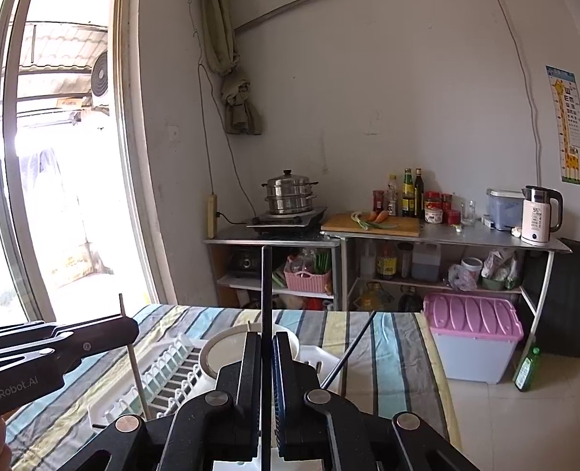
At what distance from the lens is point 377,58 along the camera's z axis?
4.472 feet

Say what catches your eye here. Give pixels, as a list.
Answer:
- black chopstick (266, 376)

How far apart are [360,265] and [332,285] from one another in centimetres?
29.2

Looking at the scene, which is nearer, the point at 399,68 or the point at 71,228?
the point at 399,68

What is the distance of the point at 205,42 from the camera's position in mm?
1375

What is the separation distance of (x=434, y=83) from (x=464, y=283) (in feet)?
3.521

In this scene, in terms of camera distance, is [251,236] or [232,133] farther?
[232,133]

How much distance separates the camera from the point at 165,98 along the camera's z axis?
1.216 metres

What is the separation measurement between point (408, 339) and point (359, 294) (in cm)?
106.9

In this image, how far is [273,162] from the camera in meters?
1.771

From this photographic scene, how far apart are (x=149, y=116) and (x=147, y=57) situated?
330 millimetres

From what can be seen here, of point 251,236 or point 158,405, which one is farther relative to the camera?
point 251,236

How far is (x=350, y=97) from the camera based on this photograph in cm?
149.2

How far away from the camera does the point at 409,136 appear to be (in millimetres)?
1416

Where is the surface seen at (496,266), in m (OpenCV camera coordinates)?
(1.083, 0.121, 1.208)

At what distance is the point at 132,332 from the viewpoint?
149 mm

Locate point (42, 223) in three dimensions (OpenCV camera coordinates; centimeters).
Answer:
(-224.5, -19.4, 190.9)

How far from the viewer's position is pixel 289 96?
1.622 metres
